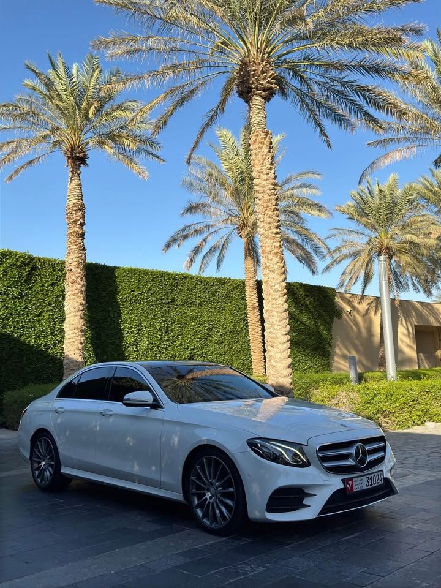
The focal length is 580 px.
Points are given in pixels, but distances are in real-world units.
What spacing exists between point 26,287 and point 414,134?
14136mm

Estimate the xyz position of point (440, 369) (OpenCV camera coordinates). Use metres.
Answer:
(11.21, 3.85, 29.33)

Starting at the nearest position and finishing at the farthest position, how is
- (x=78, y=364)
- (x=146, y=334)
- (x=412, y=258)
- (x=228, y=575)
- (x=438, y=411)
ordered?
(x=228, y=575) → (x=438, y=411) → (x=78, y=364) → (x=146, y=334) → (x=412, y=258)

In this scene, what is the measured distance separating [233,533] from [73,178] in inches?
543

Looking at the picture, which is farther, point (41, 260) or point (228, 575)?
point (41, 260)

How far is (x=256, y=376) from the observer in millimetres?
20391

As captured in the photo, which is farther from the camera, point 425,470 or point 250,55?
point 250,55

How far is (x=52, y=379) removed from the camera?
1667cm

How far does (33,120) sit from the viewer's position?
16.9 m

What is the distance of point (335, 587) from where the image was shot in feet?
12.2

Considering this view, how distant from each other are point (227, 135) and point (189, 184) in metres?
2.42

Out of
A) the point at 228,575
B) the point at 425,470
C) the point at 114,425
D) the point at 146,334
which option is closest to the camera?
the point at 228,575

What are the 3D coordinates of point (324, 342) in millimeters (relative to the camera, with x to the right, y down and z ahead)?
(4887, 2250, 26969)

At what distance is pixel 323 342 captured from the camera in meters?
26.9

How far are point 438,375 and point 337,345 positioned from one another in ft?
18.2

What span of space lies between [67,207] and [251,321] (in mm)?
8338

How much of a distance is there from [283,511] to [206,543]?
2.30ft

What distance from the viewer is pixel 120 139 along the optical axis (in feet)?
56.2

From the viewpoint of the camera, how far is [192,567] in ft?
13.8

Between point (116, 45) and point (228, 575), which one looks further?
point (116, 45)

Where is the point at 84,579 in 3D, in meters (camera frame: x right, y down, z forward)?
(-0.96, 2.01, 4.06)

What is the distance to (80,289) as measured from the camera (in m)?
16.0

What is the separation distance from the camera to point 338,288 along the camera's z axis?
2927cm
